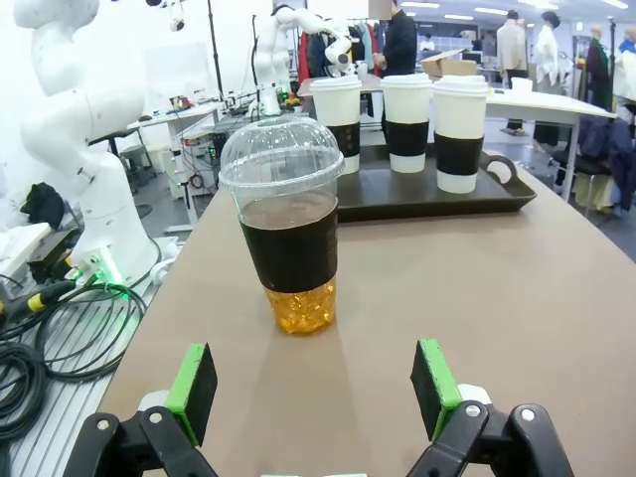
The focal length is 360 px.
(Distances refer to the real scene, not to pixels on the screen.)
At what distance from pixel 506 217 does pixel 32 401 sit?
74.8 cm

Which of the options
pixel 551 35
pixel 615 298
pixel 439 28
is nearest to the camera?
pixel 615 298

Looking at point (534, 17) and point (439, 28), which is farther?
point (439, 28)

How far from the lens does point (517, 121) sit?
4258 millimetres

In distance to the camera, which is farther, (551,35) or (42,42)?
(551,35)

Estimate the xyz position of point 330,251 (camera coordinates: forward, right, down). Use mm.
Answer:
(274, 9, 3)

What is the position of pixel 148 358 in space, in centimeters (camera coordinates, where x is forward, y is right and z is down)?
(29.5, -15.7, 10.1)

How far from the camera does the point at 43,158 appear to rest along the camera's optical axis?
0.478 metres

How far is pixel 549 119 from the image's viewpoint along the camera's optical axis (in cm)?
167.6

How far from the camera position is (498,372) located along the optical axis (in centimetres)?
25.0

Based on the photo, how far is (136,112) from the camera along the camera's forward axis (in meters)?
0.585

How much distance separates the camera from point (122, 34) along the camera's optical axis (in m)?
1.973

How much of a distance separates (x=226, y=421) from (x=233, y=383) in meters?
0.038

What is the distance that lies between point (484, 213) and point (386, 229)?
0.498 feet

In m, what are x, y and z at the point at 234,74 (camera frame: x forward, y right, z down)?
(2.374, -0.622, -1.275)

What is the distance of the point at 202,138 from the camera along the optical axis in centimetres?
238.0

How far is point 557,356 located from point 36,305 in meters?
0.775

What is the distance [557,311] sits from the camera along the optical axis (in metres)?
0.295

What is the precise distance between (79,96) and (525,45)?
17.489ft

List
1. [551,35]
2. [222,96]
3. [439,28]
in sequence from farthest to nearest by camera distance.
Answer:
[439,28]
[551,35]
[222,96]

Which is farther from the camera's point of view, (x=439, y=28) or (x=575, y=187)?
(x=439, y=28)

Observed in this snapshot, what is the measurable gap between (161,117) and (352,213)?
1967mm

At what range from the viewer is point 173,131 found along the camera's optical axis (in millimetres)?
2204
